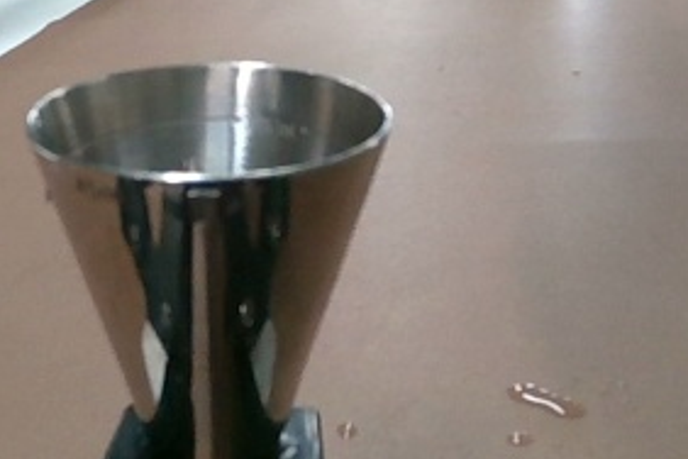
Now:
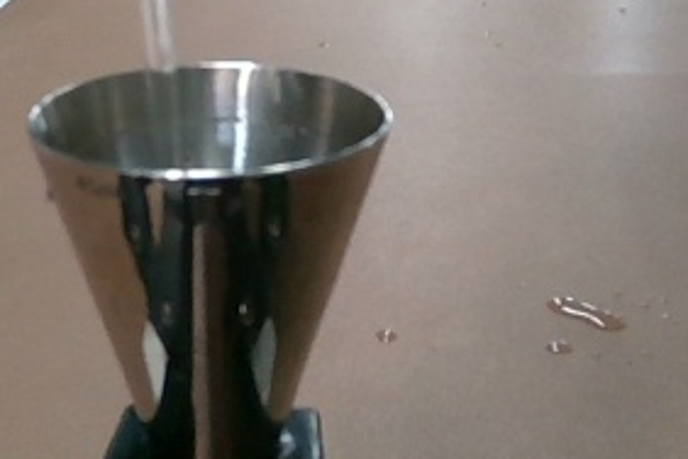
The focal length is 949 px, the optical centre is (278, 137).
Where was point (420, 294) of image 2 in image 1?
[381, 383]
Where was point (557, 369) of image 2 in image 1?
out of view
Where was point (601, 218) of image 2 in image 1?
[559, 296]
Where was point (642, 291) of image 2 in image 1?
[601, 375]
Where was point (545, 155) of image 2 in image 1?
[503, 229]
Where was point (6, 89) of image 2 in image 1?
out of view
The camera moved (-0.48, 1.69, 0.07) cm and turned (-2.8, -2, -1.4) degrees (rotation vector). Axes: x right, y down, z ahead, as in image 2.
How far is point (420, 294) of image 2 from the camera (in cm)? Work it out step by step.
Same point in image 1: (381, 383)
Lens distortion: small
With the camera's turn undone = (381, 383) rotated by (2.8, 2, 1.4) degrees = (408, 338)
Disparity in y = 338 − 294 = 44 px
Pixels from centre = 338 − 137 = 201 px
Depth = (focal length × move down − pixels from centre × move ahead) / disparity = (949 × 1.69 − 201 × 0.07) / 44 = (1603.81 − 14.07) / 44 = 1589.74 / 44 = 36.1 cm
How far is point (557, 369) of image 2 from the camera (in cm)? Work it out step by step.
Same point in image 1: out of view, so can't triangulate
Estimated depth ≈ 30.8 cm
